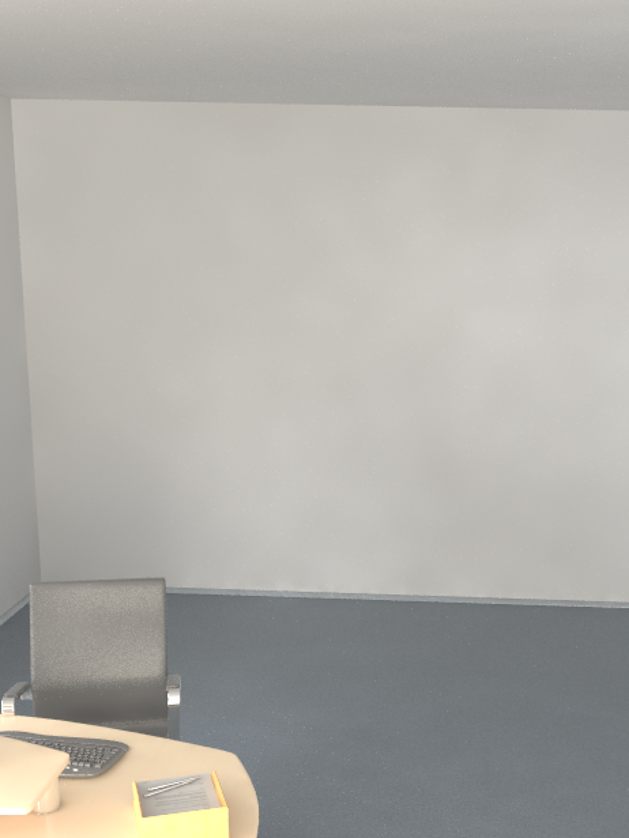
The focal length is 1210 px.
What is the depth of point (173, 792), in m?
3.318
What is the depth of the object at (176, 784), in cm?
341.5
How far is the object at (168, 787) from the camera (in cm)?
338.6
